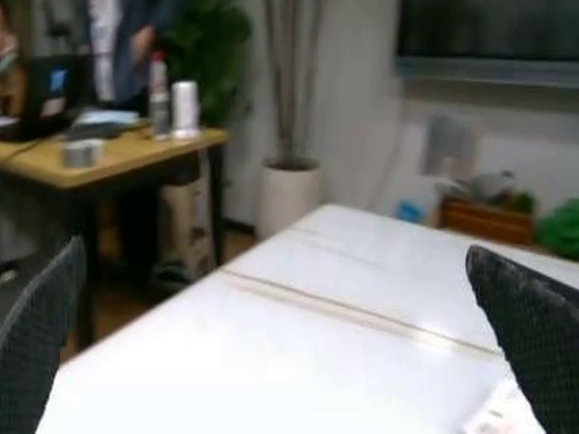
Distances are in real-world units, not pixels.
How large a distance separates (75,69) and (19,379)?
1.898 metres

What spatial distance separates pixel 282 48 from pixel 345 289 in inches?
78.07

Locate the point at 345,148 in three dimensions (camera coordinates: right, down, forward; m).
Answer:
(0.320, -0.302, 2.726)

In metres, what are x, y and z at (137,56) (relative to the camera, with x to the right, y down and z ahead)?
(-0.697, -0.552, 1.969)

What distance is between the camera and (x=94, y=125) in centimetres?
165.0

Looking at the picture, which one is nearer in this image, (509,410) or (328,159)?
(509,410)

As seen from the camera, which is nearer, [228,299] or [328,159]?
[228,299]

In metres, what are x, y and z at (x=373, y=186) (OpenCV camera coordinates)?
(0.478, -0.129, 2.675)

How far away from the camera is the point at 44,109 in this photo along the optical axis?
1620 mm

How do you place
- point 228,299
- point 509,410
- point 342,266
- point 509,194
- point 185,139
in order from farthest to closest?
point 509,194 → point 185,139 → point 342,266 → point 228,299 → point 509,410

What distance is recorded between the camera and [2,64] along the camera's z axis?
1.877 metres

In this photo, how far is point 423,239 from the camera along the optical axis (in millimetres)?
854

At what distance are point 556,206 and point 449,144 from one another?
2.473 feet

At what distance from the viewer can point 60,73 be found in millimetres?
1645

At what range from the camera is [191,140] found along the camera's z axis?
1.683 meters

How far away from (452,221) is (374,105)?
783mm

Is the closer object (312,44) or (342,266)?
(342,266)

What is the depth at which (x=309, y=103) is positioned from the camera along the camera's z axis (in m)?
2.626

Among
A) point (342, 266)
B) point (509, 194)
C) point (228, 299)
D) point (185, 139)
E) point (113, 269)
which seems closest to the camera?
point (228, 299)

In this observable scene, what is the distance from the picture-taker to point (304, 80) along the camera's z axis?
2.729 meters

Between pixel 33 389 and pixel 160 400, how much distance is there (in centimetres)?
37.9

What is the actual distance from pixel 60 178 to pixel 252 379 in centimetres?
99.3

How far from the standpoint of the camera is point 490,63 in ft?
7.090
